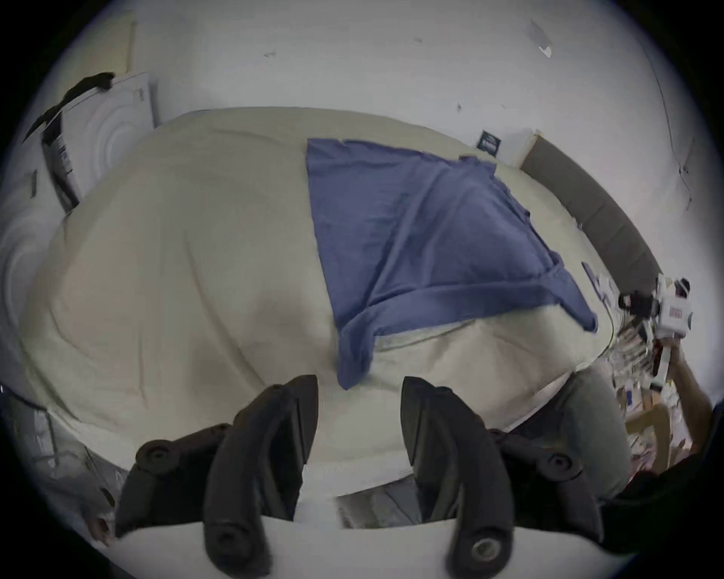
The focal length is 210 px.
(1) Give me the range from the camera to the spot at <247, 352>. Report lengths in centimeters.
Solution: It's roughly 16.2 cm from the lens.
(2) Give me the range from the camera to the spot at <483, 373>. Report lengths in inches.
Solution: Looks like 7.9 in.
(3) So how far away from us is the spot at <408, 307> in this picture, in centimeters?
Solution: The spot at <408, 307> sits about 21.8 cm away.
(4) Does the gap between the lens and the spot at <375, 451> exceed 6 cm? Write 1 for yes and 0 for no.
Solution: 1
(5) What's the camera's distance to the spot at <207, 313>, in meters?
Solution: That's 0.167 m.
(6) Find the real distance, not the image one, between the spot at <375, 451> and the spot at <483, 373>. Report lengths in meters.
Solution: I'd say 0.142 m.
